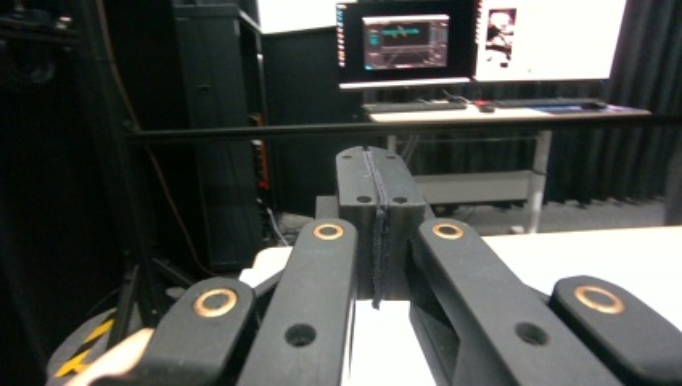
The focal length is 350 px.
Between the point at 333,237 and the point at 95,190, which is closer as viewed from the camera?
the point at 333,237

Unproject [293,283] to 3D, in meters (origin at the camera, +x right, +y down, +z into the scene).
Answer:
(-0.008, 0.016, 0.061)

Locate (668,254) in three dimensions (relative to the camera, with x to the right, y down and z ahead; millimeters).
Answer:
(430, 82, 452)

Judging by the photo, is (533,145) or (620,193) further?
(620,193)

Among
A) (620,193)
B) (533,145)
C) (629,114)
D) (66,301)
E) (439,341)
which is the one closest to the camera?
(439,341)

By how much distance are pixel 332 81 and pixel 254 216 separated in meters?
0.90

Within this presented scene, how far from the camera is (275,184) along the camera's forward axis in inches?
86.98

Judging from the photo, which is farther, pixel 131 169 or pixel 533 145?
pixel 533 145

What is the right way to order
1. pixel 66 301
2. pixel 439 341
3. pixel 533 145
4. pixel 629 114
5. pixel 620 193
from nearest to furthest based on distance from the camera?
pixel 439 341 → pixel 66 301 → pixel 629 114 → pixel 533 145 → pixel 620 193

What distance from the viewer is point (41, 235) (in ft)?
3.13

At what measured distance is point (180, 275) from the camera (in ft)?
4.29

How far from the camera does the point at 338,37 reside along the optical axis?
5.103 feet

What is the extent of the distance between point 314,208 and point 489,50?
131.4cm

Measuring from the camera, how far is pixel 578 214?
2.37 m

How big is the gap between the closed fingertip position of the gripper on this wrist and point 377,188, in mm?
17

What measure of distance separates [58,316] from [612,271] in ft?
4.36

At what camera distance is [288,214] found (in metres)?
2.30

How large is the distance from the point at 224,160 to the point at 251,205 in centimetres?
22.6

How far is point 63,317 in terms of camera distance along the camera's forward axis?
40.67 inches

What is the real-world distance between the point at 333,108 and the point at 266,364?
2.00 m

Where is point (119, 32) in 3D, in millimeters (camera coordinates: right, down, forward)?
(-711, -516, 1118)

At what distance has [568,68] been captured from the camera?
5.269 ft

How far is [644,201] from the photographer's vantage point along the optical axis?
2543 millimetres

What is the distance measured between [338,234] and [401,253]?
0.02m

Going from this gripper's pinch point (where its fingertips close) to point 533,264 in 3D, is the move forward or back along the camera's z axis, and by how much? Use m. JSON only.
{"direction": "forward", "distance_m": 0.329}

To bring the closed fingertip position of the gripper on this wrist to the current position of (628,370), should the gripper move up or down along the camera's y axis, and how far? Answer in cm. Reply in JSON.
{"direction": "down", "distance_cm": 1.7}

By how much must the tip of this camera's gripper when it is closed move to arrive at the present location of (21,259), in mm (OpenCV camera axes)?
(-832, 168, 781)
